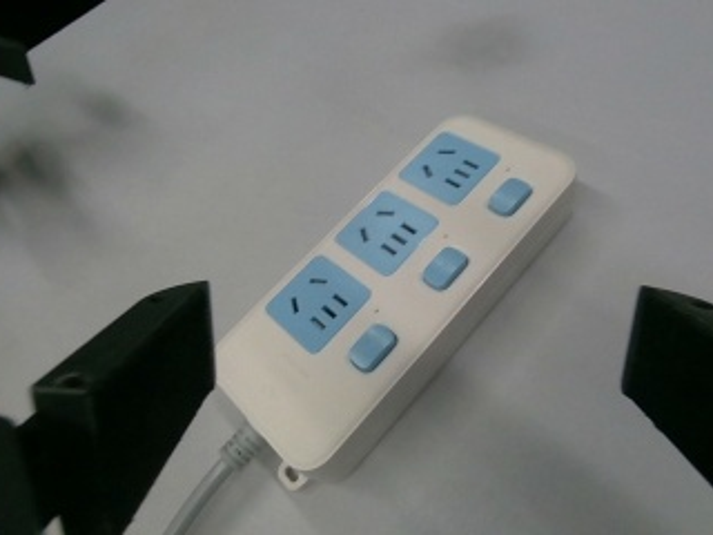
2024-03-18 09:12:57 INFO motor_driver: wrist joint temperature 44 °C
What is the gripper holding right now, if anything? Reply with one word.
Nothing
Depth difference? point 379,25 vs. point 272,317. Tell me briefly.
About 14.2 cm.
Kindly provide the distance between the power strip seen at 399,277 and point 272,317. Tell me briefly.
5.5 cm or so.
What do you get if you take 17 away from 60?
43
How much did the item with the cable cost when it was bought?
I can't tell its price from the photo.
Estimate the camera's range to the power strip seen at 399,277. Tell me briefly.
Somewhere near 19.3 cm.
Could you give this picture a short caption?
White power strip with blue sockets
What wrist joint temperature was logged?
44 °C
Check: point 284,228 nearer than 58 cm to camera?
yes
